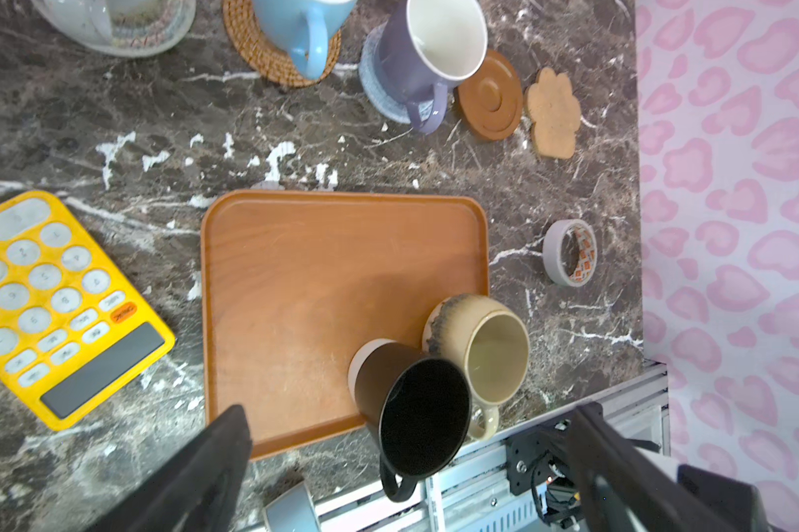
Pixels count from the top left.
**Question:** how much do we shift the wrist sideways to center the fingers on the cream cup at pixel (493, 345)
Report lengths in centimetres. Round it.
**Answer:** Probably 10 cm to the right.

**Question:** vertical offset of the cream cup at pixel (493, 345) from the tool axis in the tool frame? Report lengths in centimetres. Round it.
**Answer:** It's 17 cm down.

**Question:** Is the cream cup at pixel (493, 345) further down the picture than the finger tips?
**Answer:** No.

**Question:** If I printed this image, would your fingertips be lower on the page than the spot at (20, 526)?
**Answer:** No.

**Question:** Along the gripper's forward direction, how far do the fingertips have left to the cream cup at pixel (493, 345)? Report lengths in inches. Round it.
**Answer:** Estimated 8 in.

